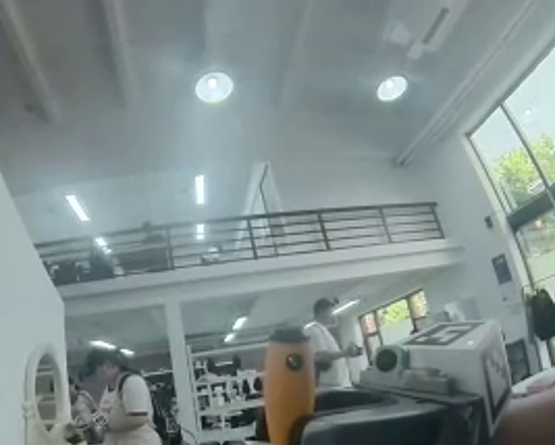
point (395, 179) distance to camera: 6.50 m
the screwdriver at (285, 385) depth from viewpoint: 0.14 m
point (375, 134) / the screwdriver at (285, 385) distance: 6.73 m
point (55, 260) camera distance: 4.38 m
